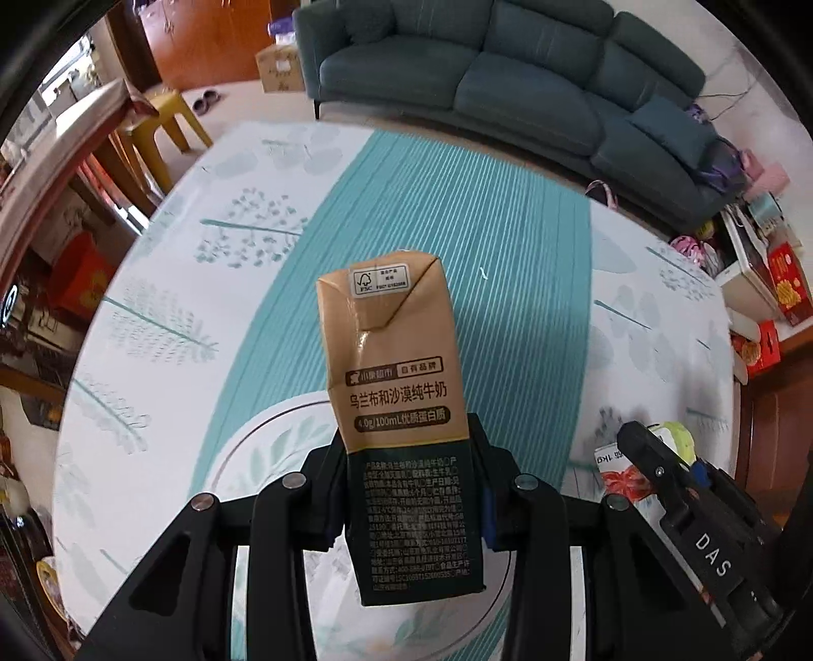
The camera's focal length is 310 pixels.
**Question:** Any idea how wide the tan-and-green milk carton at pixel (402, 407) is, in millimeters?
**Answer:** Side to side, the width of the tan-and-green milk carton at pixel (402, 407) is about 36mm.

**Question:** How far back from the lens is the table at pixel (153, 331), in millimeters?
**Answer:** The estimated depth of the table at pixel (153, 331) from the camera is 182mm.

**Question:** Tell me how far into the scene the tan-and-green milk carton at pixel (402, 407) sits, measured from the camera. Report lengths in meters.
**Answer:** In this image, the depth of the tan-and-green milk carton at pixel (402, 407) is roughly 0.085m.

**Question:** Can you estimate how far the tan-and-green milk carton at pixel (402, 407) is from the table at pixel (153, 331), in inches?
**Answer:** The table at pixel (153, 331) and the tan-and-green milk carton at pixel (402, 407) sit about 8.6in from each other.

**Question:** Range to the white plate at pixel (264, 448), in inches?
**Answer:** From the lens, the white plate at pixel (264, 448) is about 6.5in away.

